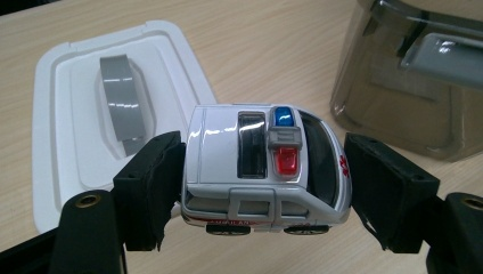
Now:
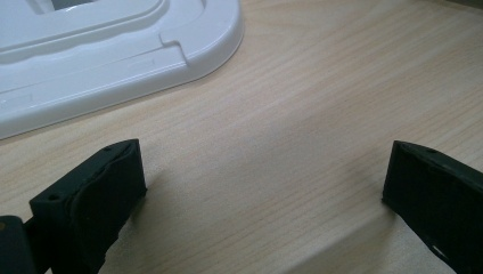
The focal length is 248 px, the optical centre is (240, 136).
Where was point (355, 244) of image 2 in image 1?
out of view
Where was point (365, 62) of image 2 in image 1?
hidden
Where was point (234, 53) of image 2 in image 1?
hidden
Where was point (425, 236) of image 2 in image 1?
on the gripper
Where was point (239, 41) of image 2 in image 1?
hidden
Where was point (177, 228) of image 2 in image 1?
out of view
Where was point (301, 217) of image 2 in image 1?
out of view
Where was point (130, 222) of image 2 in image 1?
out of view
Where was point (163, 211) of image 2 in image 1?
out of view
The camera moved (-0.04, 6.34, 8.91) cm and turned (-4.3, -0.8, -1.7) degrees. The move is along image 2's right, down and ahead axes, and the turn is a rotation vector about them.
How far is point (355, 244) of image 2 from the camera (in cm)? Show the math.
Same point in image 1: out of view, so can't triangulate
Depth by eye ≈ 8.8 cm
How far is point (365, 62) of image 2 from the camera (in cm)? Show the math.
Same point in image 1: hidden, so can't triangulate
Depth by eye ≈ 12.6 cm
